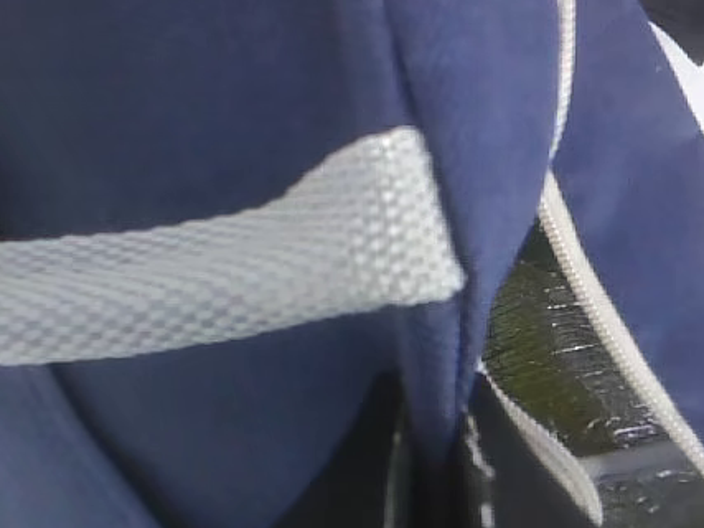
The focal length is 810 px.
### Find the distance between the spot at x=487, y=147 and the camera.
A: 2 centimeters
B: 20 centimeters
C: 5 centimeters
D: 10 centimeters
D: 10 centimeters

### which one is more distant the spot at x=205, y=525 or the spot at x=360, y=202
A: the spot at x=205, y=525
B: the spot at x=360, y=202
A: the spot at x=205, y=525

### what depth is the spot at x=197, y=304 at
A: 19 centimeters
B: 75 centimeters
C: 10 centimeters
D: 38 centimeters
C: 10 centimeters

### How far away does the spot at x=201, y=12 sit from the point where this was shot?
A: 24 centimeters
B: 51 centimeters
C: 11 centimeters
C: 11 centimeters

